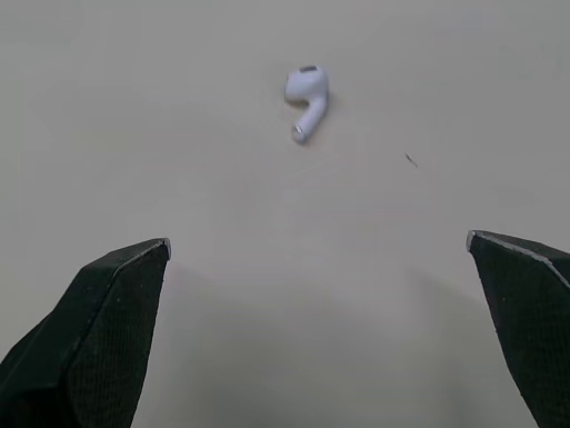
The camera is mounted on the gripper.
Which has the larger distance to the camera, point (566, 294) or the earbud located at (309, 86)? earbud located at (309, 86)
Where along the depth axis is point (143, 251), counting from the camera? Measure in mm. Leave out the unit. 89
Range to point (119, 377)? Measure in mm. Leave out the unit. 71
Please tell me the depth of point (126, 372) as seen from the camera. Measure in mm. Leave out the unit. 74
What depth does the camera see point (160, 241) at? Measure in mm. Leave out the unit. 102
Does the gap between the lens and point (546, 336) exceed 120 millimetres? No
